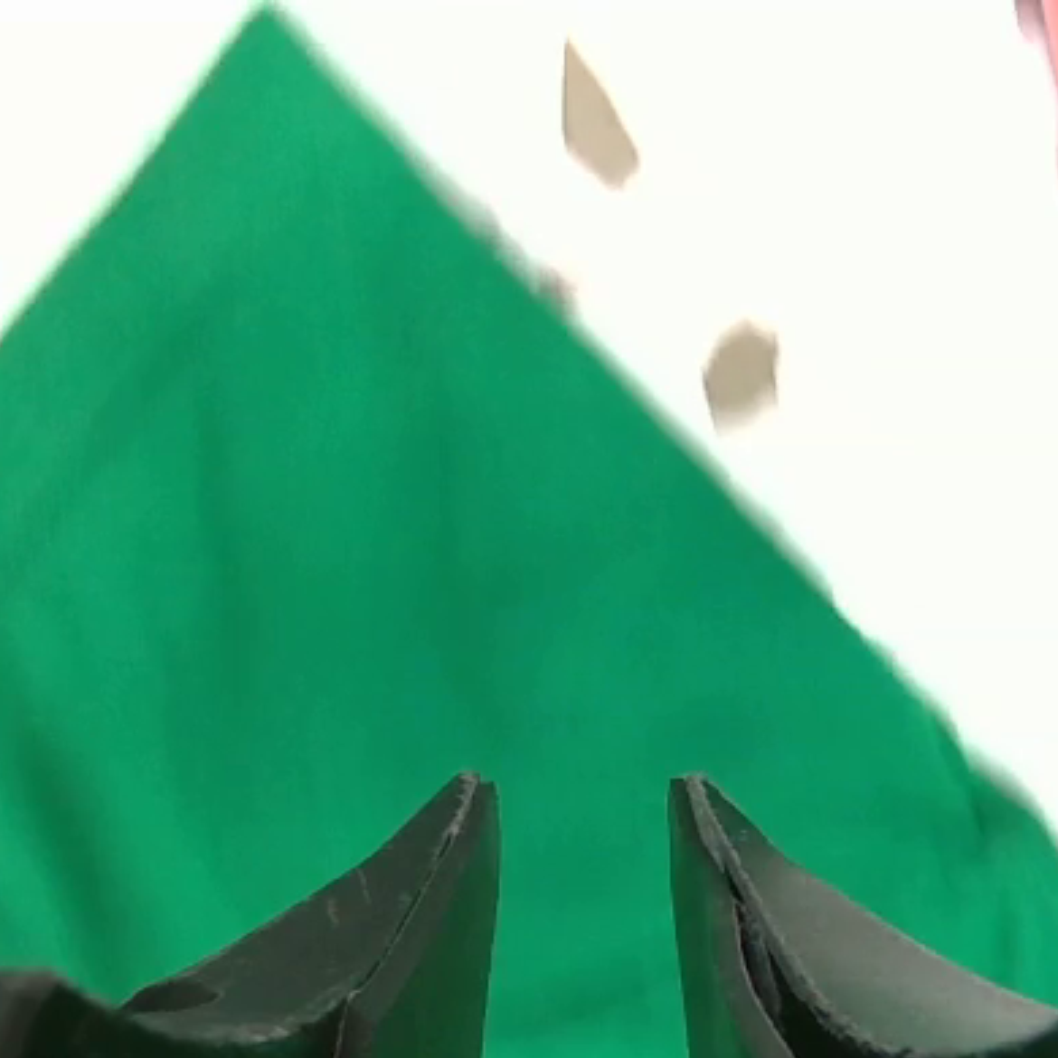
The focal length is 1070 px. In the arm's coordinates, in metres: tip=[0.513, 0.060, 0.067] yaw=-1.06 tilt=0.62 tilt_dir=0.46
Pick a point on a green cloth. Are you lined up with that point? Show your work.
Green cloth: pixel (286, 530)
Spot straight below the gripper: (571, 708)
Offset right in the image ≈ -0.048 m
Offset up in the image ≈ 0.031 m
Image right, in the arm's axes = (cos(yaw), sin(yaw)) = (cos(-1.06), sin(-1.06)) = (0.489, -0.872)
Image up, in the arm's axes = (-sin(yaw), cos(yaw)) = (0.872, 0.489)
Move = offset right × image right + offset up × image up = -0.048 × (0.489, -0.872) + 0.031 × (0.872, 0.489) = (0.004, 0.057) m
New position = tip + move = (0.513, 0.060) + (0.004, 0.057) = (0.517, 0.117) m
Length of the move = √(0.004² + 0.057²) = 0.057 m
Lined up (within 0.02 m)? 0.057 ≥ 0.02, so no
